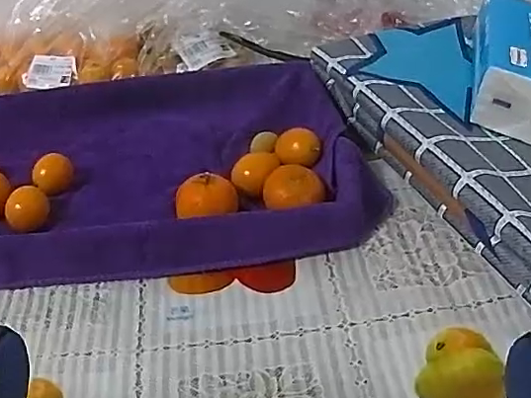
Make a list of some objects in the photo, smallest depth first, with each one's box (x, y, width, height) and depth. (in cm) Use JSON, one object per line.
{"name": "orange fruit", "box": [167, 271, 68, 24], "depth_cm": 38.5}
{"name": "orange fruit", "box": [175, 173, 63, 45], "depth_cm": 40.1}
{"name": "orange fruit", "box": [262, 164, 64, 45], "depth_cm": 40.2}
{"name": "orange fruit", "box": [4, 185, 46, 48], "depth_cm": 41.4}
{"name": "orange fruit", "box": [230, 151, 52, 48], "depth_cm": 43.0}
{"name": "orange fruit", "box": [274, 127, 47, 40], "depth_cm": 44.4}
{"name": "orange fruit", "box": [32, 152, 42, 45], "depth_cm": 44.7}

